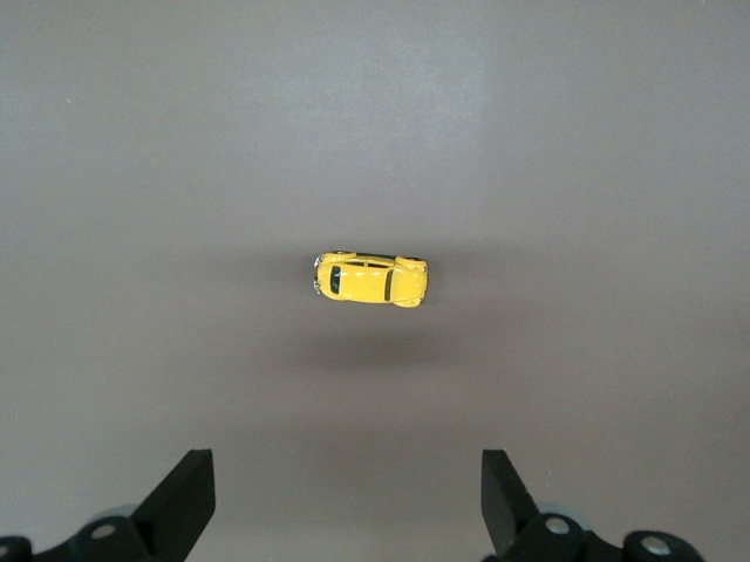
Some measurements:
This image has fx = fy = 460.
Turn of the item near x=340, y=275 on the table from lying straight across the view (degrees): 6
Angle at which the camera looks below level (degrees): 77
